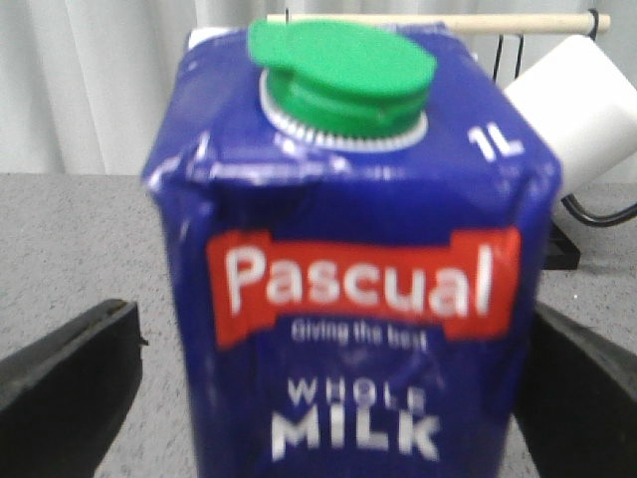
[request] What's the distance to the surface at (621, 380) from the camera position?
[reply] Measured from the camera, the surface at (621, 380) is 6.8 centimeters away.
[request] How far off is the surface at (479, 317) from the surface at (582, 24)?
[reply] Between the surface at (582, 24) and the surface at (479, 317), the distance is 33.6 centimeters.
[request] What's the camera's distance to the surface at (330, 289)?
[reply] Measured from the camera, the surface at (330, 289) is 8.5 centimeters away.
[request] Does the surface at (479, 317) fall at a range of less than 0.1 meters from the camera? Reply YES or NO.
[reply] YES.
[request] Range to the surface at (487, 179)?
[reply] The surface at (487, 179) is at a depth of 7.9 centimeters.
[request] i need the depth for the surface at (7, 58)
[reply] Measured from the camera, the surface at (7, 58) is 48.6 centimeters away.
